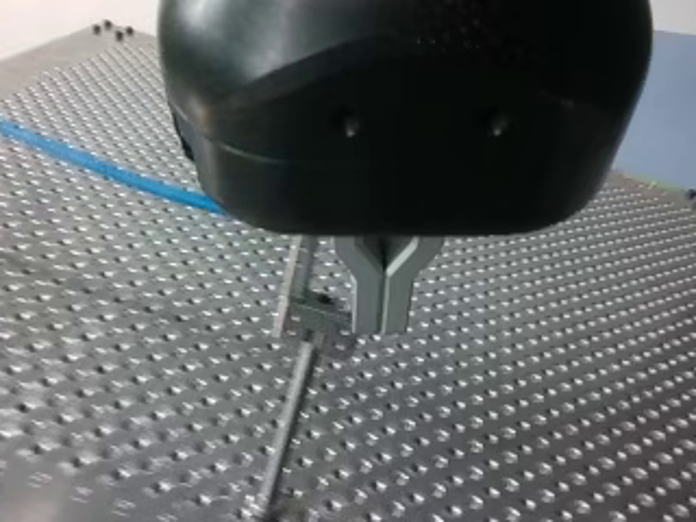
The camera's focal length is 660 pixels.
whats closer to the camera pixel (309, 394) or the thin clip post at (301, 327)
the thin clip post at (301, 327)
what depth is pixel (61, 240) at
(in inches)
17.6 in or so.
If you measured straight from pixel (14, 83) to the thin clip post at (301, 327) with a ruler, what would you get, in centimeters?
Close to 52.6 cm.
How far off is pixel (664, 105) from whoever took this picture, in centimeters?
Maybe 108.1 cm.
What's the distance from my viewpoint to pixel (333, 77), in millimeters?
It's roughly 76 mm from the lens.
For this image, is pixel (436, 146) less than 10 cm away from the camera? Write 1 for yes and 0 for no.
1
